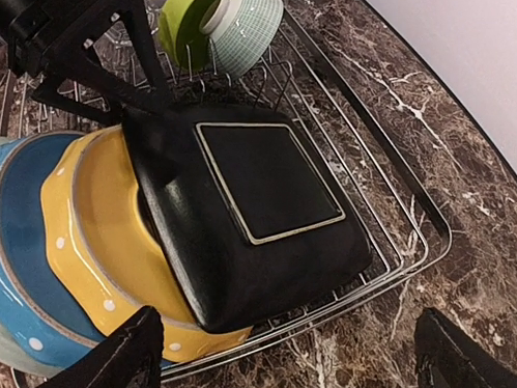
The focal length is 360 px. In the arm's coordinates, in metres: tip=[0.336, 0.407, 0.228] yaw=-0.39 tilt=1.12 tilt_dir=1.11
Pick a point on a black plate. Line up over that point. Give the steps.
Black plate: at (260, 230)
Spot straight below the gripper: (251, 368)
Offset right in the picture ≈ -0.003 m
Offset up in the picture ≈ 0.082 m
Picture right, in the arm's axes = (cos(yaw), sin(yaw)) = (cos(-0.39), sin(-0.39)) = (0.925, -0.380)
Picture up, in the arm's axes = (-sin(yaw), cos(yaw)) = (0.380, 0.925)
Move = offset right × picture right + offset up × picture up = -0.003 × (0.925, -0.380) + 0.082 × (0.380, 0.925) = (0.028, 0.077) m
Target = tip + move = (0.336, 0.407) + (0.028, 0.077) = (0.364, 0.484) m
Distance to move = √(0.028² + 0.077²) = 0.082 m
Lined up before the move (within 0.02 m)? 0.082 ≥ 0.02, so no
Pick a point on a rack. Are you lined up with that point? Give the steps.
Rack: at (294, 80)
Spot straight below the gripper: (251, 368)
Offset right in the picture ≈ 0.038 m
Offset up in the picture ≈ 0.350 m
Picture right, in the arm's axes = (cos(yaw), sin(yaw)) = (cos(-0.39), sin(-0.39)) = (0.925, -0.380)
Picture up, in the arm's axes = (-sin(yaw), cos(yaw)) = (0.380, 0.925)
Move = offset right × picture right + offset up × picture up = 0.038 × (0.925, -0.380) + 0.350 × (0.380, 0.925) = (0.168, 0.309) m
Target = tip + move = (0.336, 0.407) + (0.168, 0.309) = (0.504, 0.716) m
Distance to move = √(0.168² + 0.309²) = 0.352 m
Lined up (within 0.02 m)? 0.352 ≥ 0.02, so no
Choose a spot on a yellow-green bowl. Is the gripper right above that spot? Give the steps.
Yellow-green bowl: at (187, 5)
Spot straight below the gripper: (251, 368)
Offset right in the picture ≈ -0.094 m
Offset up in the picture ≈ 0.306 m
Picture right, in the arm's axes = (cos(yaw), sin(yaw)) = (cos(-0.39), sin(-0.39)) = (0.925, -0.380)
Picture up, in the arm's axes = (-sin(yaw), cos(yaw)) = (0.380, 0.925)
Move = offset right × picture right + offset up × picture up = -0.094 × (0.925, -0.380) + 0.306 × (0.380, 0.925) = (0.029, 0.319) m
Target = tip + move = (0.336, 0.407) + (0.029, 0.319) = (0.365, 0.726) m
Distance to move = √(0.029² + 0.319²) = 0.320 m
Lined up (within 0.02 m)? 0.320 ≥ 0.02, so no
